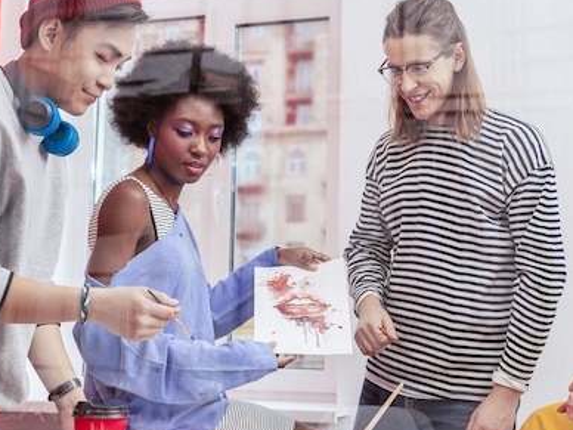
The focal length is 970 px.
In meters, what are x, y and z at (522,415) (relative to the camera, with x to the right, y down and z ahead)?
(0.49, 0.42, 2.01)

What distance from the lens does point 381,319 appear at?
213 centimetres

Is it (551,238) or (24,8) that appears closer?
(551,238)

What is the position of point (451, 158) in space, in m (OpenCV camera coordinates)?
(0.36, -0.12, 2.11)

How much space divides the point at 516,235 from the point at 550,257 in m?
0.08

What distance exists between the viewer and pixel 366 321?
7.03 ft

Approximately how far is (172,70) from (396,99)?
0.55m

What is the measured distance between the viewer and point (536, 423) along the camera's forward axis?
199 centimetres

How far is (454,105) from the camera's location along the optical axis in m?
2.12

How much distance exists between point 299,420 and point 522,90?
0.86 m

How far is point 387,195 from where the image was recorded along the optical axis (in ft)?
7.09

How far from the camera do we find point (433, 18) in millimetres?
2150

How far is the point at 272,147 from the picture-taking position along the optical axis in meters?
2.26

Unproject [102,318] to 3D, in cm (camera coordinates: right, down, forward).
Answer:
(-40, 22, 212)

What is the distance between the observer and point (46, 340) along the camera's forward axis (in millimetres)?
2162

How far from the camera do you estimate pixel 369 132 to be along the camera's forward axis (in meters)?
2.20

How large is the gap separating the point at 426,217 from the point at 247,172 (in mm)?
436

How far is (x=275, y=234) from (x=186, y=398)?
417 millimetres

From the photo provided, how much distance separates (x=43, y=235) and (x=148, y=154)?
319mm

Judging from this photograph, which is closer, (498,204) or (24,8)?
(498,204)
